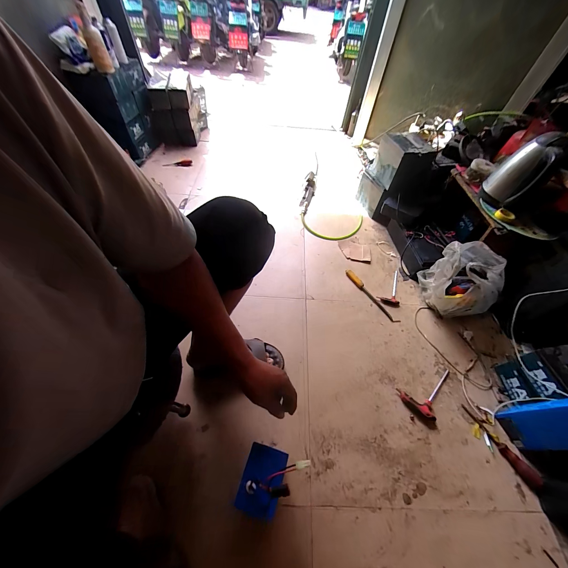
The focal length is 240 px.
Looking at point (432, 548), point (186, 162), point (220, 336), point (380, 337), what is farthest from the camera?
point (186, 162)

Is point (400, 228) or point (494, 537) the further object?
point (400, 228)

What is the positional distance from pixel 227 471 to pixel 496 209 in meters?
1.205

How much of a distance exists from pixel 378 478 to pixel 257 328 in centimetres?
53.3

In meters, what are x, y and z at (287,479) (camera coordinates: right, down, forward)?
(0.010, 0.510, 0.630)

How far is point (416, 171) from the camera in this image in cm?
104.4

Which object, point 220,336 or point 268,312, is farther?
point 268,312

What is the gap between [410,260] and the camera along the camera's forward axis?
1026 millimetres

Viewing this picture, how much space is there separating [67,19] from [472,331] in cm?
214.3

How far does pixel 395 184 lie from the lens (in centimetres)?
108.7

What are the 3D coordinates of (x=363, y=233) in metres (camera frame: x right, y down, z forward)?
(0.382, -0.243, 1.163)

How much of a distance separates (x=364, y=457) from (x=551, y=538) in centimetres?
46.6

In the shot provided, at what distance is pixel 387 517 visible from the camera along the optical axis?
59.3 centimetres

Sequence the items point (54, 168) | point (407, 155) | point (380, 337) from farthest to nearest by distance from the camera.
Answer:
point (407, 155), point (380, 337), point (54, 168)

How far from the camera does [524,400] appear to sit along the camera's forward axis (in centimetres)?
72.5

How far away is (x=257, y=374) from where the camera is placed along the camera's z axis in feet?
1.355

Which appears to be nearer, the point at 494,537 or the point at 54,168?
the point at 54,168

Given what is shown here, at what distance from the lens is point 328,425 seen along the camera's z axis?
2.273 ft

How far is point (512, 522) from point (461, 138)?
132.6 cm

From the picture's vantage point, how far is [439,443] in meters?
0.687

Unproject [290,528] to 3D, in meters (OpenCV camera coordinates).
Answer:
(0.015, 0.578, 0.570)

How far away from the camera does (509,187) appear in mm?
849

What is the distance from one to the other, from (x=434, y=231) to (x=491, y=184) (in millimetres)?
243
